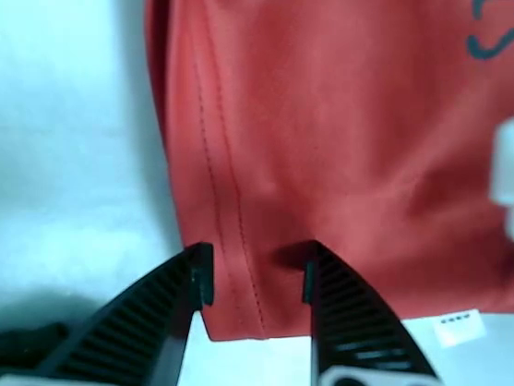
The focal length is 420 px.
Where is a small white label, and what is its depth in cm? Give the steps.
Location: (458, 326)
Opposite edges: (437, 335), (481, 320)
Size in the image = sqrt((481 - 437)**2 + (335 - 320)**2) = 46 px
Real size ~ 1.7 cm
Depth = focal length * real size / size in the image = 420 * 1.7 / 46 = 15.5 cm
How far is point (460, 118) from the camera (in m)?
0.120
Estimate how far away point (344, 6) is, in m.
0.106
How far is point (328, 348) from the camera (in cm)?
8.7
